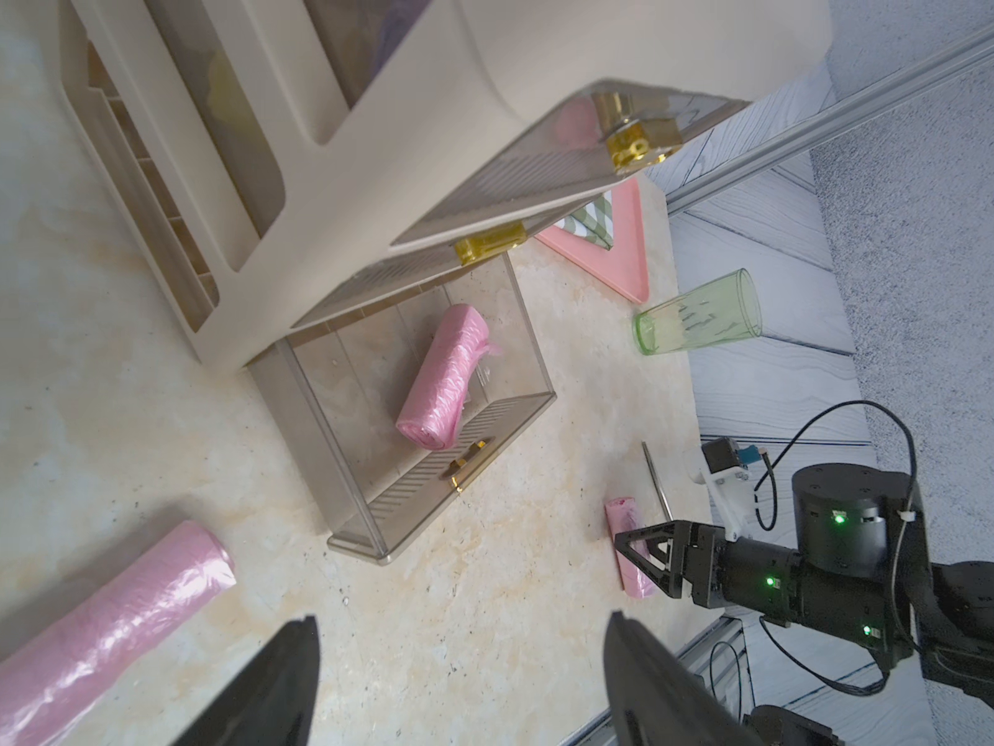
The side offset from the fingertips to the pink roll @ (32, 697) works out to 6.0 in to the left.
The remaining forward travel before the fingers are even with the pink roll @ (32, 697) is 1.0 in.
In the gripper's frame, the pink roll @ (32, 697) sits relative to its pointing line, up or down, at 2.8 in down.
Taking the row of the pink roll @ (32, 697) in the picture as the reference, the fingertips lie above it.
